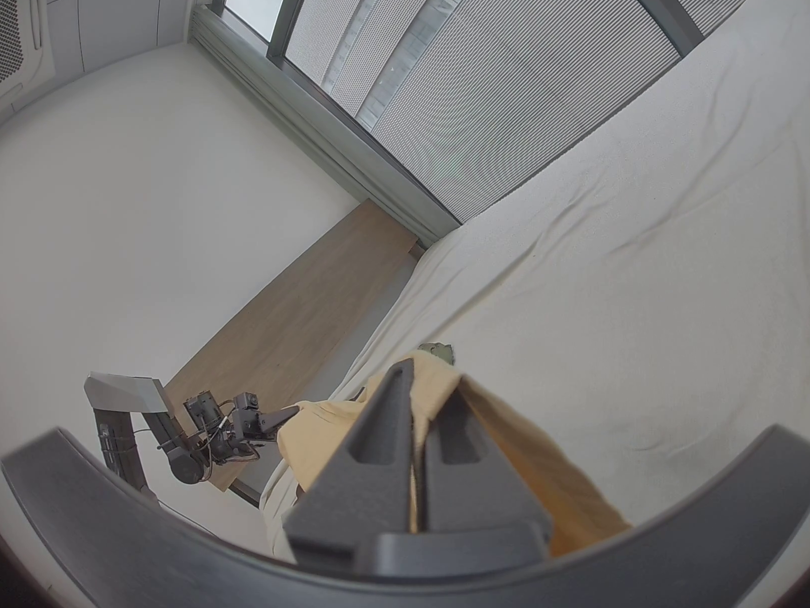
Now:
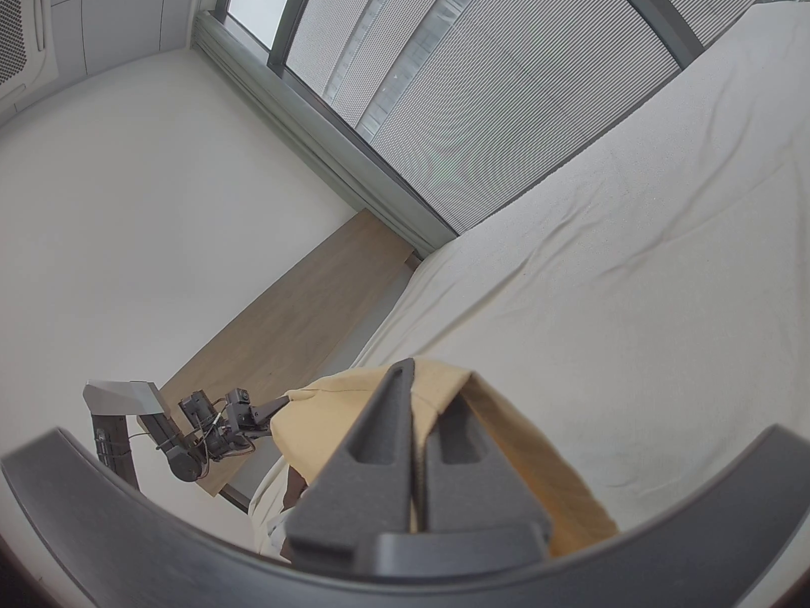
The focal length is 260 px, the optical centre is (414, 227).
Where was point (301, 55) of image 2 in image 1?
[299, 46]
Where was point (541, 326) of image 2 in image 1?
[555, 303]
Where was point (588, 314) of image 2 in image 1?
[601, 289]
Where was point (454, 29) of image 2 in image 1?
[451, 20]
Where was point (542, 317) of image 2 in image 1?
[555, 295]
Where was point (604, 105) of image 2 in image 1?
[606, 92]
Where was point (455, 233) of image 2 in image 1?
[459, 222]
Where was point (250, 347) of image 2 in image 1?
[257, 339]
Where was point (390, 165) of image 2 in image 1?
[393, 155]
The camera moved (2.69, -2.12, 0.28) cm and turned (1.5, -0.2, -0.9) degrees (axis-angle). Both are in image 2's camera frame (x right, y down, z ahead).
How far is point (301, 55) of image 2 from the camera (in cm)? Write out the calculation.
Same point in image 1: (299, 46)
Lens distortion: too large to triangulate
Depth by eye ≈ 135.9 cm
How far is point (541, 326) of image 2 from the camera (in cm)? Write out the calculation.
Same point in image 1: (555, 303)
Lens distortion: too large to triangulate
Depth by eye ≈ 39.7 cm
